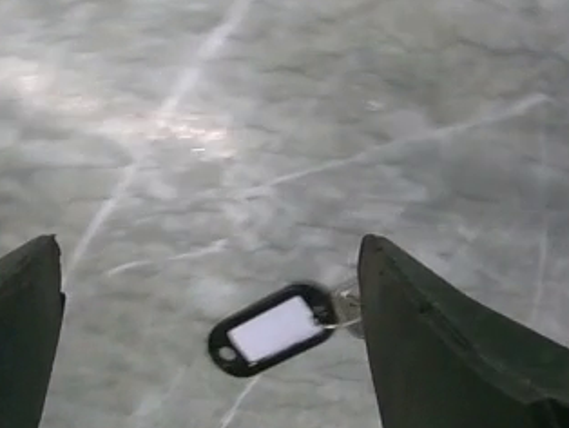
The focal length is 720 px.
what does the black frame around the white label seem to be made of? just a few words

plastic, by the look of it

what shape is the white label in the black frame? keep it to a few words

roughly a rectangle

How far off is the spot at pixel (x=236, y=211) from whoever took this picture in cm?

23.0cm

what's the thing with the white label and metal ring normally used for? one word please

labeling

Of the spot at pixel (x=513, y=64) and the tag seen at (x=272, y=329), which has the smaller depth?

the spot at pixel (x=513, y=64)

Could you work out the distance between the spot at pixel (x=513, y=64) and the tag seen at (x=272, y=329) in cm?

11.1cm

